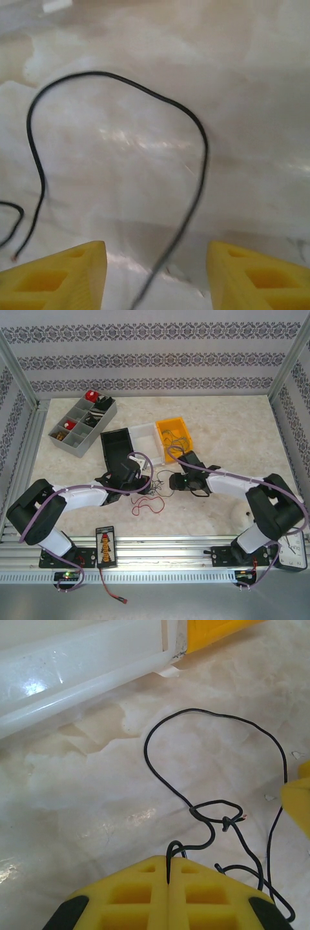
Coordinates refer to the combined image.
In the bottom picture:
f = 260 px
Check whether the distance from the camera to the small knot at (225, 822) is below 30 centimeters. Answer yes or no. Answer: yes
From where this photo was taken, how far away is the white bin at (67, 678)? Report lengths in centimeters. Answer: ~11 centimeters
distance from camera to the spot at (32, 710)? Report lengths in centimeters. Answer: ~10 centimeters
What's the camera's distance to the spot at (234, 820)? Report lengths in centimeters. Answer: ~17 centimeters
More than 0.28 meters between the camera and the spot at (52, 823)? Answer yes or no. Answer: no
